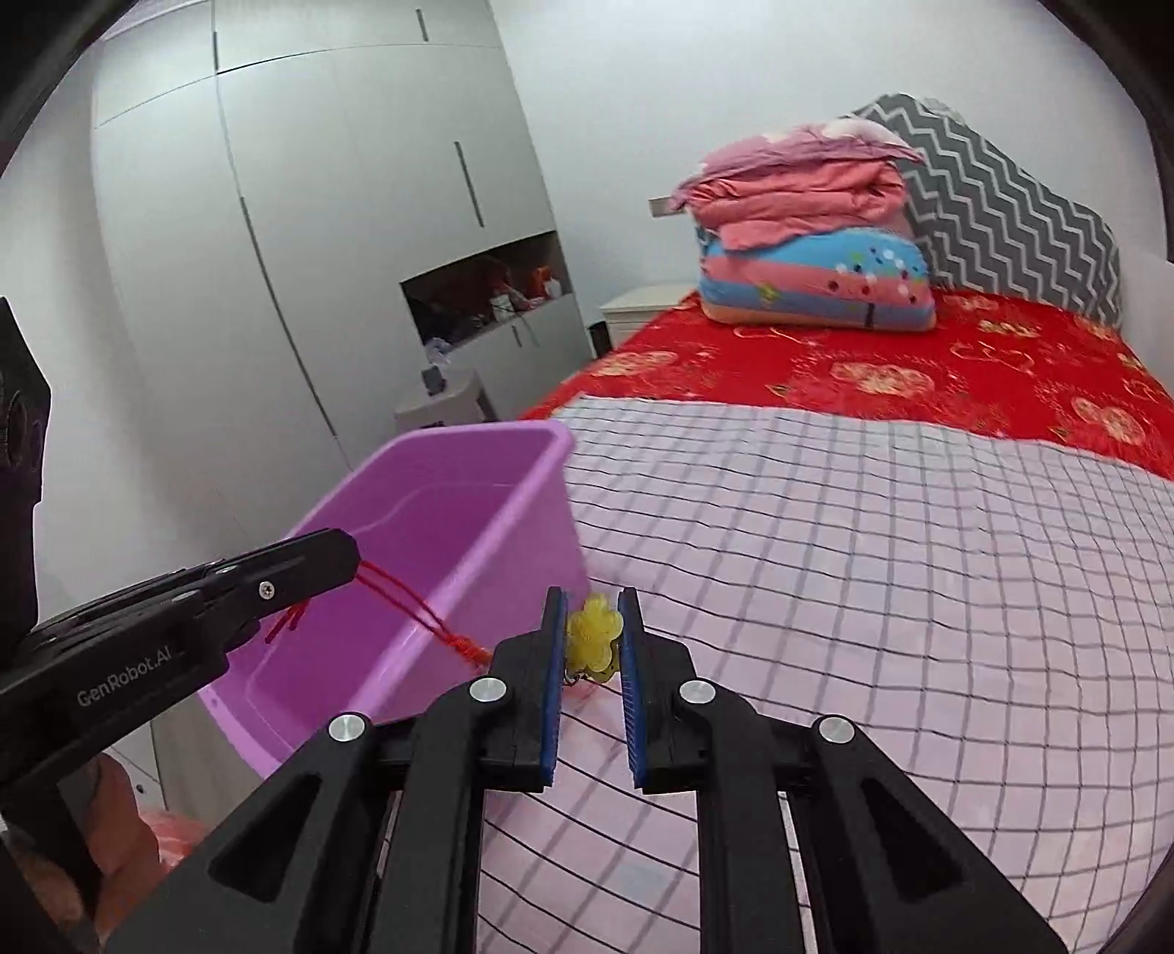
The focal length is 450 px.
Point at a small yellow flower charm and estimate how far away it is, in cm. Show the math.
Position in the image: (593, 627)
Edge pixels: (588, 677), (598, 593)
Size in the image = sqrt((598 - 588)^2 + (677 - 593)^2) = 85 px
Actual size: about 2.2 cm
Distance from the camera = focal length * actual size / size in the image = 450 * 2.2 / 85 = 11.6 cm
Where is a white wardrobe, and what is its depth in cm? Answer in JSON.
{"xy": [323, 180], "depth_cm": 111.8}
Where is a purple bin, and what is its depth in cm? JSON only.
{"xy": [462, 511], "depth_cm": 51.0}
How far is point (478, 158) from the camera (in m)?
1.610
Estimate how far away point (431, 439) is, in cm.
46.6
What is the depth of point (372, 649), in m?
0.444
